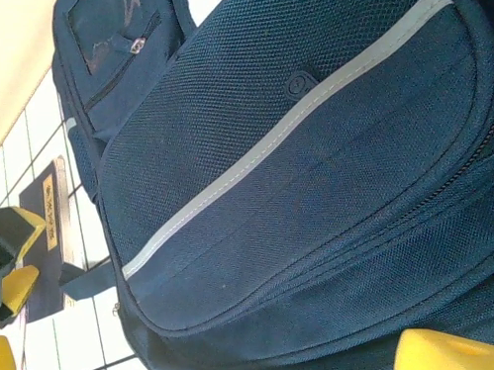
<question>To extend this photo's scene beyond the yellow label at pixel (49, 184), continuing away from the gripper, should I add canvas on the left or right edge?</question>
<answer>left</answer>
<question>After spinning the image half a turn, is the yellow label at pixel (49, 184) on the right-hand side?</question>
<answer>yes</answer>
